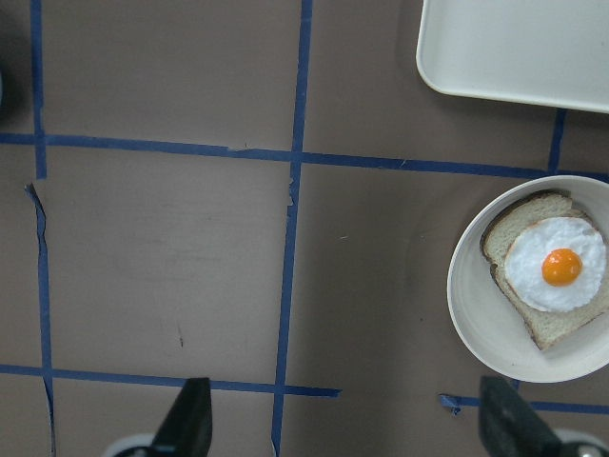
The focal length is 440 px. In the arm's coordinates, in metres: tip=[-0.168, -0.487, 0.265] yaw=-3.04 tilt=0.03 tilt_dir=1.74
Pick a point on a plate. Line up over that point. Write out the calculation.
Plate: pixel (489, 326)
Spot straight below the gripper: (321, 249)
Gap right in the picture ≈ 0.165 m
Gap up in the picture ≈ -0.079 m
Picture right, in the arm's axes = (cos(yaw), sin(yaw)) = (cos(-3.04), sin(-3.04)) = (-0.995, -0.101)
Picture up, in the arm's axes = (-sin(yaw), cos(yaw)) = (0.101, -0.995)
Move = gap right · picture right + gap up · picture up = 0.165 · (-0.995, -0.101) + (-0.079) · (0.101, -0.995) = (-0.172, 0.062) m
New position = tip + move = (-0.168, -0.487) + (-0.172, 0.062) = (-0.340, -0.425) m
Distance to move = √((-0.172)² + 0.062²) = 0.183 m
Lined up before moving (within 0.02 m)? 0.183 ≥ 0.02, so no
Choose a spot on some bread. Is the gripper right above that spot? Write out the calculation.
Bread: pixel (548, 327)
Spot straight below the gripper: (321, 249)
Gap right in the picture ≈ 0.216 m
Gap up in the picture ≈ -0.078 m
Picture right, in the arm's axes = (cos(yaw), sin(yaw)) = (cos(-3.04), sin(-3.04)) = (-0.995, -0.101)
Picture up, in the arm's axes = (-sin(yaw), cos(yaw)) = (0.101, -0.995)
Move = gap right · picture right + gap up · picture up = 0.216 · (-0.995, -0.101) + (-0.078) · (0.101, -0.995) = (-0.223, 0.056) m
New position = tip + move = (-0.168, -0.487) + (-0.223, 0.056) = (-0.391, -0.431) m
Distance to move = √((-0.223)² + 0.056²) = 0.230 m
Lined up (within 0.02 m)? 0.230 ≥ 0.02, so no
